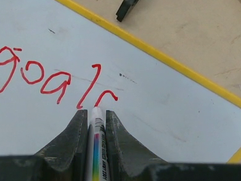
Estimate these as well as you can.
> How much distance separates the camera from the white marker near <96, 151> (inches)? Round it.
The white marker near <96, 151> sits about 4 in away.
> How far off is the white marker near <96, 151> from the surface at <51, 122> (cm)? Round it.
It comes to 11 cm.
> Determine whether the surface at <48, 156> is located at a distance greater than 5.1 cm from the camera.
yes
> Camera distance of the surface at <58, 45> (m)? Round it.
Its depth is about 0.19 m.
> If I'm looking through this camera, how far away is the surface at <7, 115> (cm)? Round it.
Approximately 22 cm.
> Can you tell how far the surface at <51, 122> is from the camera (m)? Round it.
0.21 m or so.
